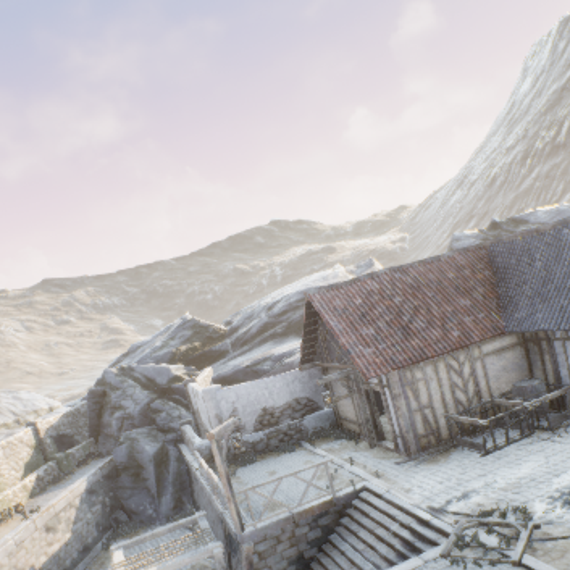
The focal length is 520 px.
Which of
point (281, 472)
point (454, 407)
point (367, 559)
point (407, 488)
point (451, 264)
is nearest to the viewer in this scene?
point (367, 559)

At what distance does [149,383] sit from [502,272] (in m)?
20.2

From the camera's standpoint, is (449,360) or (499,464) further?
(449,360)

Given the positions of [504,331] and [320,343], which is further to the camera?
[320,343]

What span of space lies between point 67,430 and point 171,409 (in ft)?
21.0

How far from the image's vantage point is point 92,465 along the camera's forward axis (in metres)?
26.7

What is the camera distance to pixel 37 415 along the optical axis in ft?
110

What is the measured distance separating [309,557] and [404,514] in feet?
11.3

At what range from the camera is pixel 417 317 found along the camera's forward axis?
17.9m

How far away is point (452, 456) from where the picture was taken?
15.4 metres

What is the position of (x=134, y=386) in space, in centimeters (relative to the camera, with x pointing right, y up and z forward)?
(-888, -616, 2964)

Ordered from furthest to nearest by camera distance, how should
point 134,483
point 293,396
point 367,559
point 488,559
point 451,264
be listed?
point 134,483, point 293,396, point 451,264, point 367,559, point 488,559

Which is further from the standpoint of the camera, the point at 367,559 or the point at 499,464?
the point at 499,464

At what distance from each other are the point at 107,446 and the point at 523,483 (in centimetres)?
2318

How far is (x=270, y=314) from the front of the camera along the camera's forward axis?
36.6m

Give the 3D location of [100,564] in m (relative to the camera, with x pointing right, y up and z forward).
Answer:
(-8.29, -12.61, 21.40)

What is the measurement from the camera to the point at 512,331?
17.2 metres

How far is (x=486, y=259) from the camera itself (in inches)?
808

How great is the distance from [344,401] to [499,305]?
261 inches

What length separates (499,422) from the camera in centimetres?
1651

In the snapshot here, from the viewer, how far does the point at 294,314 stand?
36.2 m

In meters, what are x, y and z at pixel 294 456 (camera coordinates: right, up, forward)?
(0.36, -6.77, 19.40)

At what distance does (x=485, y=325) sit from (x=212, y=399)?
35.8 ft
